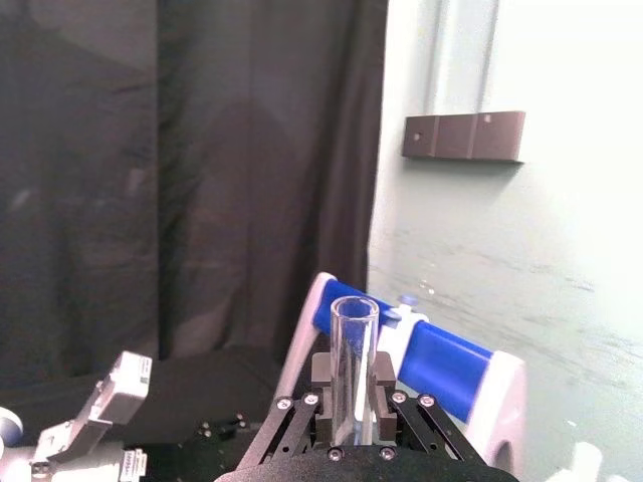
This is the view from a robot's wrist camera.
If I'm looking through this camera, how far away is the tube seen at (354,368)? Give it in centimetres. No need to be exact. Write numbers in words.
thirteen centimetres
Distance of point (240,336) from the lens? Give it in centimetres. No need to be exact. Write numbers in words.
eighty-nine centimetres
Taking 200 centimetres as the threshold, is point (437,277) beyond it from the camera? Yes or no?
no
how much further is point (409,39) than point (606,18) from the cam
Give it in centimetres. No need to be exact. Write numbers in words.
twenty-eight centimetres
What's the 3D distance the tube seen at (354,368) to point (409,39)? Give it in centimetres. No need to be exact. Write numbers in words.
ninety-one centimetres
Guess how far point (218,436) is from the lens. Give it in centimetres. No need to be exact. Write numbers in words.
forty-four centimetres
